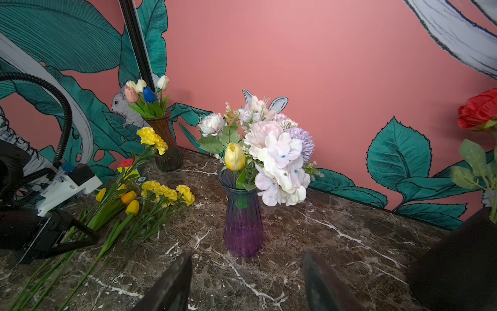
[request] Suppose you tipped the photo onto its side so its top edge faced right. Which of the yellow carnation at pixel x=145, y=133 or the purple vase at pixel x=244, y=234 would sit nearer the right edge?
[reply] The yellow carnation
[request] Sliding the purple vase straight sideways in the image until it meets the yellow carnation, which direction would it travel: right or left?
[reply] Left
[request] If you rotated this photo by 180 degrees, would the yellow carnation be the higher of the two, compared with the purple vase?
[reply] No
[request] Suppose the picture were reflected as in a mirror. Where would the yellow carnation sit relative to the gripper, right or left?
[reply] Right
